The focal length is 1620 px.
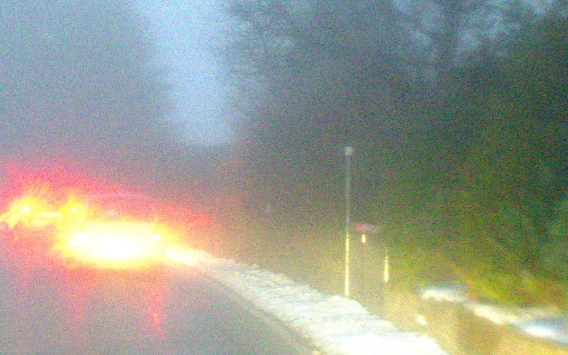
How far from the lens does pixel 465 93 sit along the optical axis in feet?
55.0

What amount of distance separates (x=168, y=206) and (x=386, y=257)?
1063cm

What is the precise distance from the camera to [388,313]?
17475mm

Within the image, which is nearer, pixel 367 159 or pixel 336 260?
pixel 367 159

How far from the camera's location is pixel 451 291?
15.6 m

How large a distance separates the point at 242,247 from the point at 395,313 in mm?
17678

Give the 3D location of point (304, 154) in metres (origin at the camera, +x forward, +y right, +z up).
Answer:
(26.47, 0.33, 0.37)

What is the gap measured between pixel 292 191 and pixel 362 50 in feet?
29.2

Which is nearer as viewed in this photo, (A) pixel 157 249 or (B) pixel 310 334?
(B) pixel 310 334

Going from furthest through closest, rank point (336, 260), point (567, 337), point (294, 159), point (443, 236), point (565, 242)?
1. point (294, 159)
2. point (336, 260)
3. point (443, 236)
4. point (567, 337)
5. point (565, 242)

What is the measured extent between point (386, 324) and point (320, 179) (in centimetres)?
532

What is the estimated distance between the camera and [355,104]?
17281 mm

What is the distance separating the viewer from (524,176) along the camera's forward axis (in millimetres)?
12107

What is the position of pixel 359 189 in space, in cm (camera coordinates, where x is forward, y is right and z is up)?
(2050, 95, -15)

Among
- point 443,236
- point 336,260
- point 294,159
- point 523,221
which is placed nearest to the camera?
point 523,221

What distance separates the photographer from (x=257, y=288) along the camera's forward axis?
81.6 feet

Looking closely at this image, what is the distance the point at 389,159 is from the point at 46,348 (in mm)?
4141

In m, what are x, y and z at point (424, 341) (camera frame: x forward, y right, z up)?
(14.79, 1.28, -1.48)

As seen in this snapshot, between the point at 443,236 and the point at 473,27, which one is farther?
the point at 473,27

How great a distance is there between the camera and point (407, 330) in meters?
16.5

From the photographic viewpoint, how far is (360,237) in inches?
807

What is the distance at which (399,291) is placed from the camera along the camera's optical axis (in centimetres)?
1739

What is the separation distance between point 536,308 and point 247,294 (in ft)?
36.4
